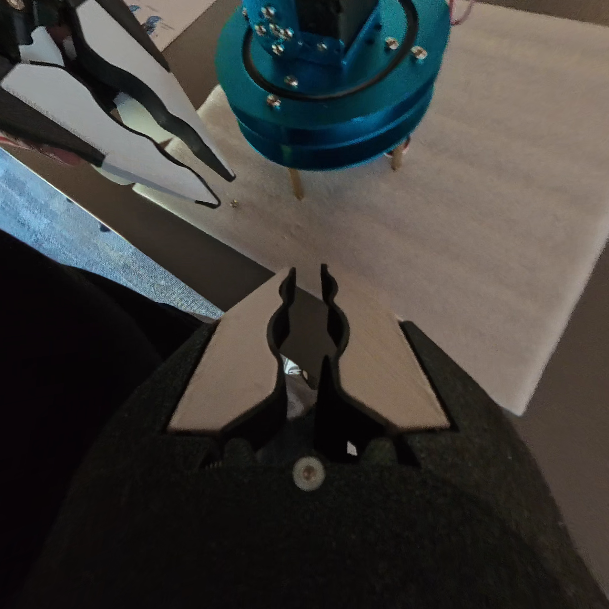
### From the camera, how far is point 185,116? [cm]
16.4 centimeters

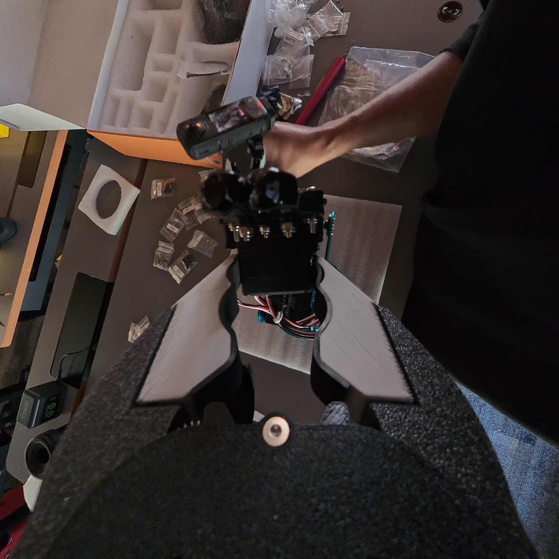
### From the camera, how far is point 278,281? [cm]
13.2 centimeters

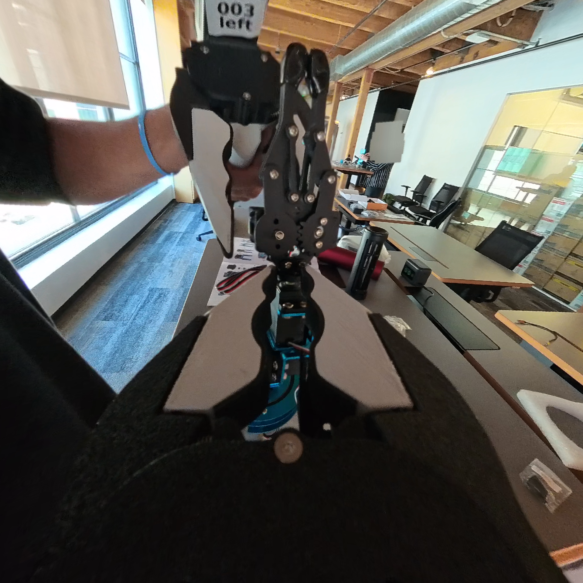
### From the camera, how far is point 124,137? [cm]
26.8 centimeters

